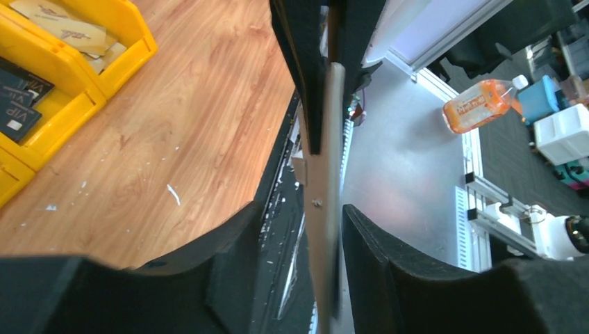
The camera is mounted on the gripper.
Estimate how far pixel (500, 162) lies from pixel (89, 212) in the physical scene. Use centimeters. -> About 324.1 centimeters, straight-line.
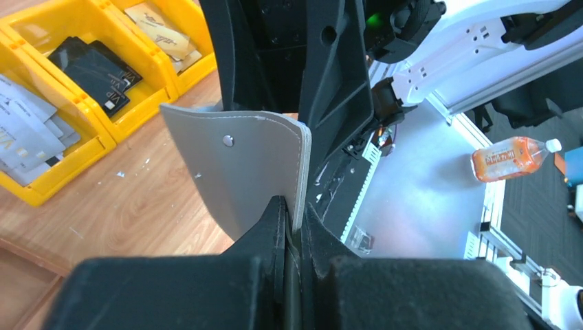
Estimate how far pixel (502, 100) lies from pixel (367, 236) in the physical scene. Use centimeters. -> About 197.8 centimeters, straight-line.
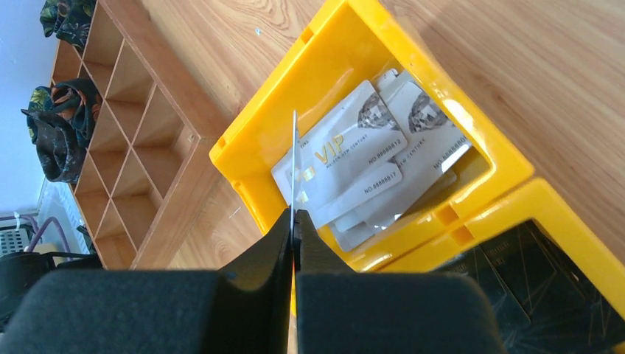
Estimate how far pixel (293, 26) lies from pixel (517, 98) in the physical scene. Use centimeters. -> About 17.7 centimeters, straight-line.
